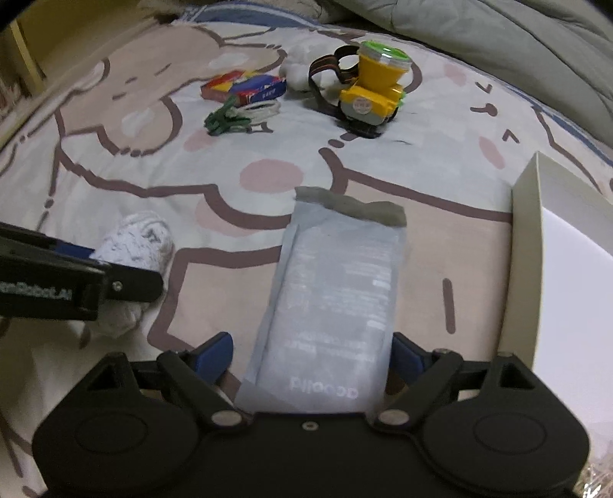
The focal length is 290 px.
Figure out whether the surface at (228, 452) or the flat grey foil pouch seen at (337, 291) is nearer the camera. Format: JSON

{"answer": "surface at (228, 452)"}

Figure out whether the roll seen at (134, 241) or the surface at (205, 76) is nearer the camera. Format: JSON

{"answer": "roll seen at (134, 241)"}

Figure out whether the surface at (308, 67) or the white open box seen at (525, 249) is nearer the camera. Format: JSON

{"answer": "white open box seen at (525, 249)"}

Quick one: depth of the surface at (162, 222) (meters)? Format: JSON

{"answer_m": 0.163}

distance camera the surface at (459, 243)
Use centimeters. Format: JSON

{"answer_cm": 18.8}

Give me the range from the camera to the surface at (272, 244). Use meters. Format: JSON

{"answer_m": 0.185}

